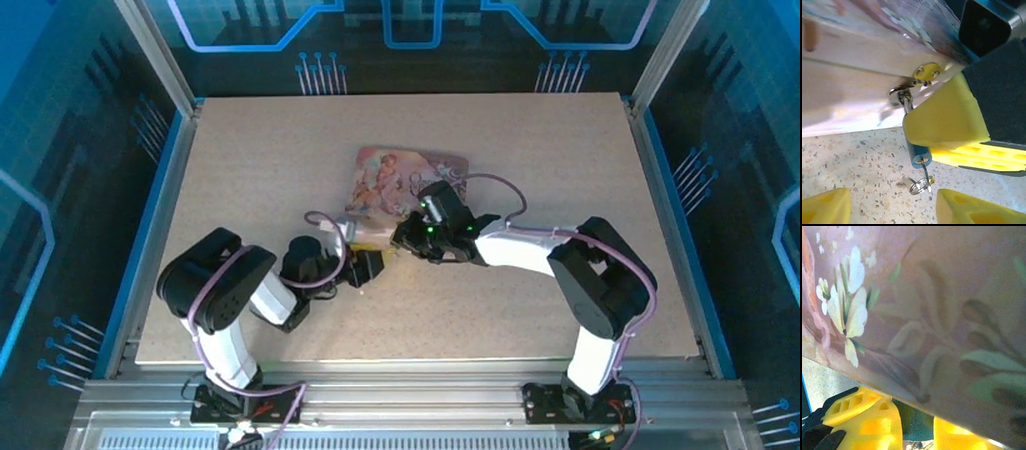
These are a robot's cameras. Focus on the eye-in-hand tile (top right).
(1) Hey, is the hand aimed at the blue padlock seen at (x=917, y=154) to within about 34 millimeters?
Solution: yes
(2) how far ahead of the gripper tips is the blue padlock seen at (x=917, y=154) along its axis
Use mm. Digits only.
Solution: 21
